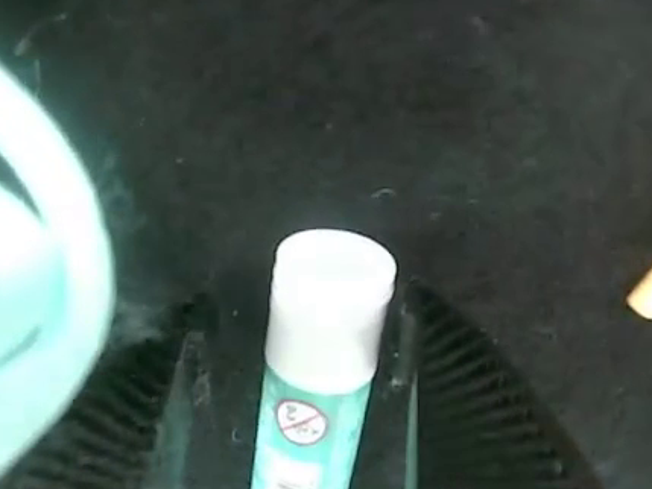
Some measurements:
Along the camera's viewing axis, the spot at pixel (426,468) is 3.6 inches out.
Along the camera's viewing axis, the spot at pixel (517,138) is 4.7 inches out.
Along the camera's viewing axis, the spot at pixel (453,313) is 4.9 inches out.
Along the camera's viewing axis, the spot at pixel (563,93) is 4.6 inches out.
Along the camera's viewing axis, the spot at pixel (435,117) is 4.6 inches out.
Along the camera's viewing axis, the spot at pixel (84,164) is 4.7 inches out.
